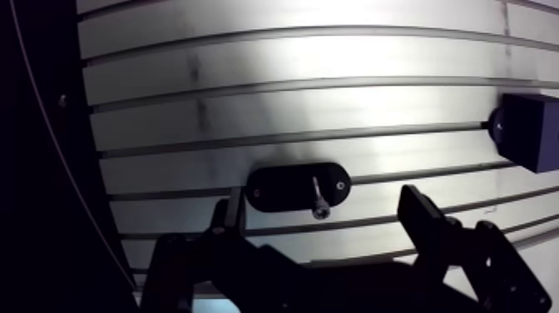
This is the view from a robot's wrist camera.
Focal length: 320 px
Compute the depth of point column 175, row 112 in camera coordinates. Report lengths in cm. 29.8cm.
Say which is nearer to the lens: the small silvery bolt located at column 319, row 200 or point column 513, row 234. The small silvery bolt located at column 319, row 200.
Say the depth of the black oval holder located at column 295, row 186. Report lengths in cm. 30.2cm.
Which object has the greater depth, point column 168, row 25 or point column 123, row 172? Point column 123, row 172.
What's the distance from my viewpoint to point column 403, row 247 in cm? 34.3cm.
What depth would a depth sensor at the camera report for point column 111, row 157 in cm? 31.2cm.
